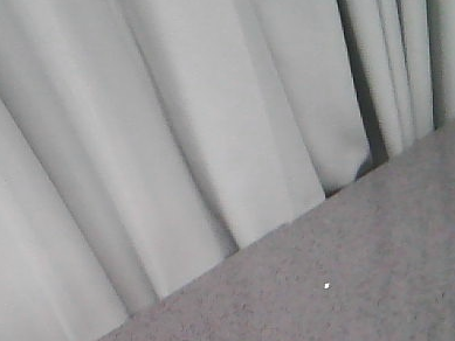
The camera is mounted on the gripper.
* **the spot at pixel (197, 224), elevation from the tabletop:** 5.6 centimeters
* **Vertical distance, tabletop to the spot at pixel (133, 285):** 2.0 centimeters
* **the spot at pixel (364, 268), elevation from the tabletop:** 0.0 centimeters
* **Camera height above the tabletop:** 39.6 centimeters
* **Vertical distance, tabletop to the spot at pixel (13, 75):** 27.8 centimeters
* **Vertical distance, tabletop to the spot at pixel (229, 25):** 24.3 centimeters
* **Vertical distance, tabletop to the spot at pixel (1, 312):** 7.3 centimeters
